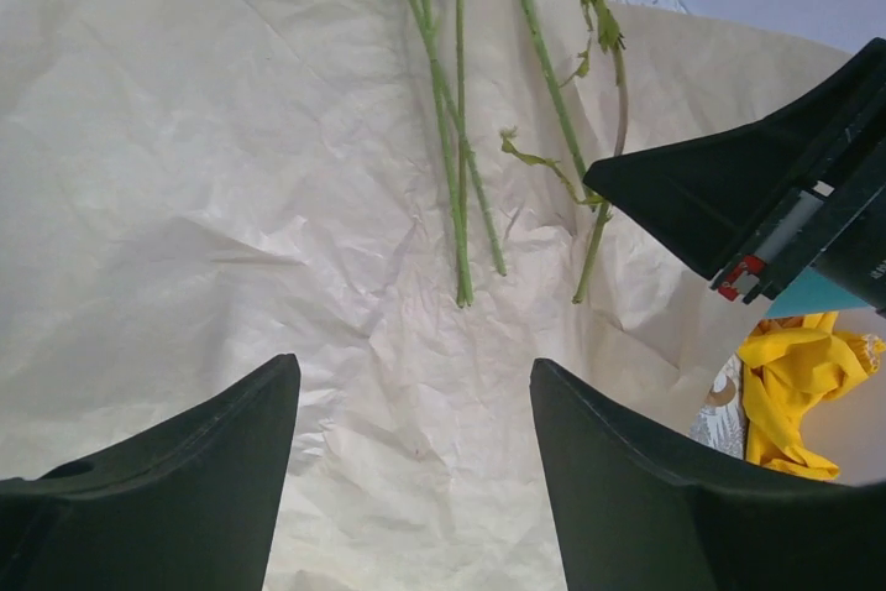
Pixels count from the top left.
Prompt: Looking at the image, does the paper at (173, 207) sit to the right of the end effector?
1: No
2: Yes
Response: 1

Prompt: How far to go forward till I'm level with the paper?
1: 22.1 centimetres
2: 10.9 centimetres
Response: 2

